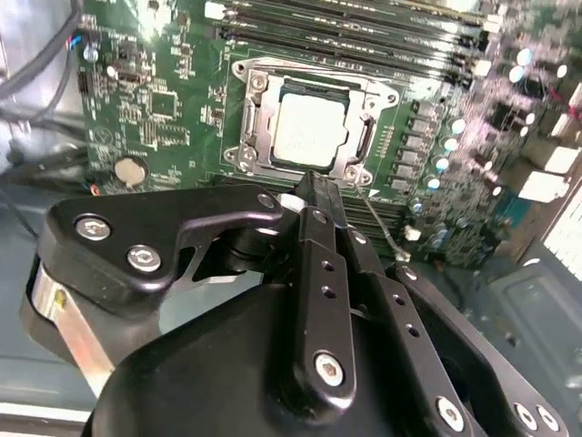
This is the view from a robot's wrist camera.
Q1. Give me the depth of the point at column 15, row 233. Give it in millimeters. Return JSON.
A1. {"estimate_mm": 236}

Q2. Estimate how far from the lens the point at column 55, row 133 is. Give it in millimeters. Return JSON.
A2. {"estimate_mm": 252}

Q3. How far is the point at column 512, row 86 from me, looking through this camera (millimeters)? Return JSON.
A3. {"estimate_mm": 217}

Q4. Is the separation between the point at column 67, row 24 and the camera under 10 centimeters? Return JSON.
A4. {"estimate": false}

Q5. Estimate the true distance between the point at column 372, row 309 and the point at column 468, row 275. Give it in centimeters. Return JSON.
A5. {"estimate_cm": 22.9}

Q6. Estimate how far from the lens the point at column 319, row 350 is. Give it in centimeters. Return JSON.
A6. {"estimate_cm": 6.4}

